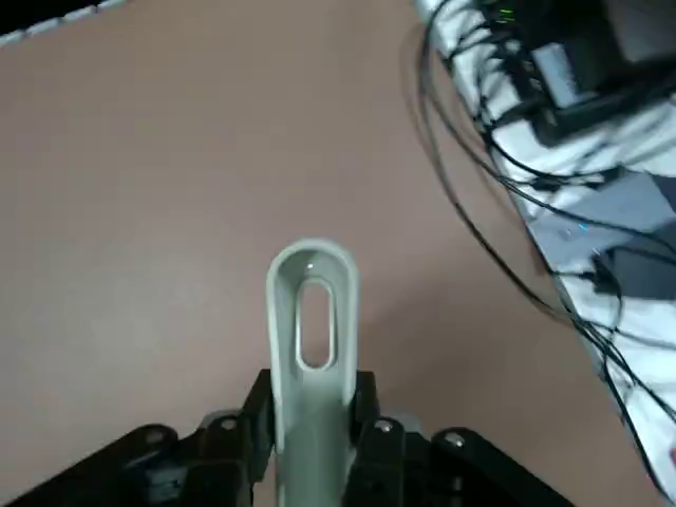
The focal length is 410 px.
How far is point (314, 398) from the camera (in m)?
0.146
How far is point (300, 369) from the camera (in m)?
0.146
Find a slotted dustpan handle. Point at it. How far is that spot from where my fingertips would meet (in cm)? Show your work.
Where the fingertips would meet: pixel (318, 392), depth ≈ 15.6 cm
Slotted dustpan handle: pixel (313, 396), depth ≈ 14.6 cm
Ahead = object depth - fingertip depth = 14.6 - 15.6 = -1.0 cm
Right of the fingertips ≈ -0.1 cm
Down from the fingertips ≈ -0.2 cm
Total distance = sqrt(ahead^2 + right^2 + down^2) = sqrt((-1.0)^2 + (-0.1)^2 + (-0.2)^2) = 1.0 cm
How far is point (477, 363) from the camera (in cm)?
46.2
